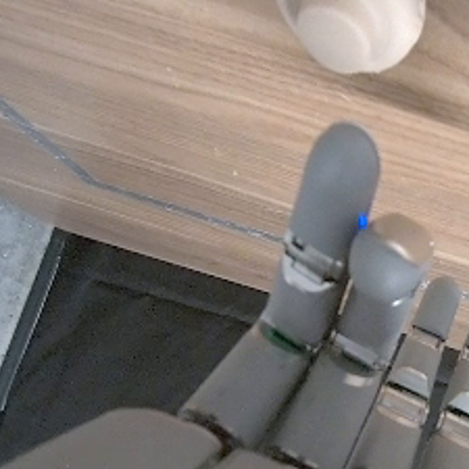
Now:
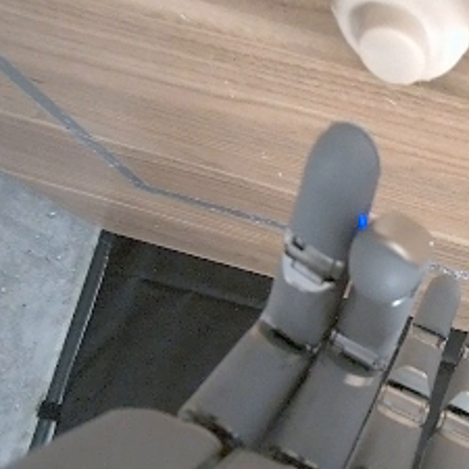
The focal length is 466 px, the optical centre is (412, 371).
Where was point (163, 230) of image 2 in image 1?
[118, 229]
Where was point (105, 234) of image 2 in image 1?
[58, 232]
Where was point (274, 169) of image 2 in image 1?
[228, 168]
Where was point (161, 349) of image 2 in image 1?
[115, 354]
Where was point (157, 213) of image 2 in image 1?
[110, 211]
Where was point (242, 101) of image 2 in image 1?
[188, 90]
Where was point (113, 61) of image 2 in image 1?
[45, 41]
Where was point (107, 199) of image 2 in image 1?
[58, 195]
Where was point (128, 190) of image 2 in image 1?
[76, 185]
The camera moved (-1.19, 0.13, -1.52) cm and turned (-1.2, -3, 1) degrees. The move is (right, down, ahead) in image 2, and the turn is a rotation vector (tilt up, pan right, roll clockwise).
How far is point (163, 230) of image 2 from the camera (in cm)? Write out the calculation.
Match in image 1: (118, 229)
Lens distortion: small, but non-square pixels can throw off triangulation
Depth by eye: about 60.2 cm
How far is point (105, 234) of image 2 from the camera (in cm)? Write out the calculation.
Match in image 1: (58, 232)
Lens distortion: small, but non-square pixels can throw off triangulation
Depth by eye: about 72.8 cm
